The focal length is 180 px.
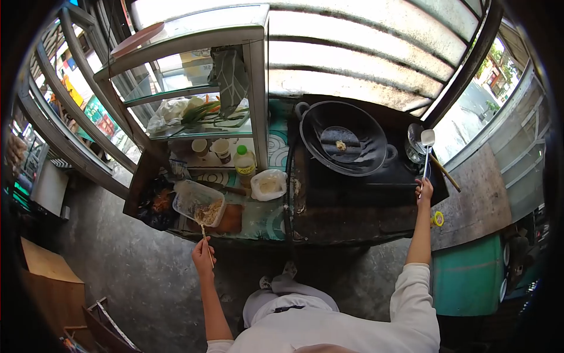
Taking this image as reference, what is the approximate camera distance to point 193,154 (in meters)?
0.71

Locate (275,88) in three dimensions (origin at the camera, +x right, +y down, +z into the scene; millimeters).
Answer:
(-33, -393, 773)

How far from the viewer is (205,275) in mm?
363

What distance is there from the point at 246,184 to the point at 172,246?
47.47 inches

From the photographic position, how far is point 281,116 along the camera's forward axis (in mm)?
944

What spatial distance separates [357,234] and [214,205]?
0.60 m

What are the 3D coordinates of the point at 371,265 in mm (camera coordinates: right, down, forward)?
(827, 853, 1374)

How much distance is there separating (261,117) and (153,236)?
1.59 meters

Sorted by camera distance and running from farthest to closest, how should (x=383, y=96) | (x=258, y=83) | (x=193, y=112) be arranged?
(x=383, y=96) > (x=193, y=112) > (x=258, y=83)

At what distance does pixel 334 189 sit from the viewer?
2.506ft

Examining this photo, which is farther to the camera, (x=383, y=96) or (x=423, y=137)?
(x=383, y=96)

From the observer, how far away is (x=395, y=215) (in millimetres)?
756

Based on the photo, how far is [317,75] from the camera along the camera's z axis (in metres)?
0.70

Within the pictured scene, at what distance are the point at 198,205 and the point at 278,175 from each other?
35.8cm

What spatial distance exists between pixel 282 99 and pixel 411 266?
848mm

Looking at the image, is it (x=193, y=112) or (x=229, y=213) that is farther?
(x=229, y=213)

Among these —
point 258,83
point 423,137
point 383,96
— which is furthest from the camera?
point 383,96

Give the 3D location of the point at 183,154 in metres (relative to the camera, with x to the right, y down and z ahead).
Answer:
(-0.433, -0.085, 0.707)

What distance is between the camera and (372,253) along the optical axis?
4.667 ft

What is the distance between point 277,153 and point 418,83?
0.84m

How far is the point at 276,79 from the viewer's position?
28.19 inches

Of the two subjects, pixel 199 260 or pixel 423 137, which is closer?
pixel 199 260

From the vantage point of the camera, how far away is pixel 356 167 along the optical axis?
631 mm
